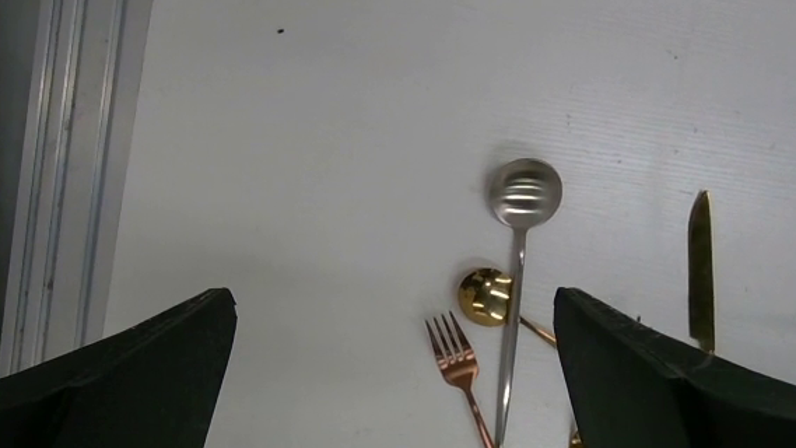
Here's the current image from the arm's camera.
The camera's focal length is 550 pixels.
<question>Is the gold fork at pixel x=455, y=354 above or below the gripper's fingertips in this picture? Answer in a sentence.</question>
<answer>In the picture, the gold fork at pixel x=455, y=354 is below the gripper's fingertips.</answer>
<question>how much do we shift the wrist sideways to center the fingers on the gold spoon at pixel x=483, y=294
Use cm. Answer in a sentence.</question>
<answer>The sideways correction needed to align the end effector with the gold spoon at pixel x=483, y=294 is 5.6 cm right.</answer>
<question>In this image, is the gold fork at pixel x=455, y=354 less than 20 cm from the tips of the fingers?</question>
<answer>no</answer>
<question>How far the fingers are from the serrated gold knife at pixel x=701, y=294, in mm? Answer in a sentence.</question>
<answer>The serrated gold knife at pixel x=701, y=294 lies roughly 317 mm from the fingertips.</answer>
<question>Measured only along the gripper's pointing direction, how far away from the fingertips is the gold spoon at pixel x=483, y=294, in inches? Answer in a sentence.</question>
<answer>The remaining forward travel before the fingers are even with the gold spoon at pixel x=483, y=294 is 4.9 in.</answer>
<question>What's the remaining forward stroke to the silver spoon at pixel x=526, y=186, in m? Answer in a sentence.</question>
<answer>The fingertips would come level with the silver spoon at pixel x=526, y=186 after a forward move of 0.175 m.</answer>
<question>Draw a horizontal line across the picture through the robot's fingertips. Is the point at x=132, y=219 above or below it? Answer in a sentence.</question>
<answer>In the picture, the point at x=132, y=219 is above the robot's fingertips.</answer>
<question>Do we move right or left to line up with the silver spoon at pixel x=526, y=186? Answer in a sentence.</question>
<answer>With respect to the fingers, the silver spoon at pixel x=526, y=186 is located on the right.</answer>
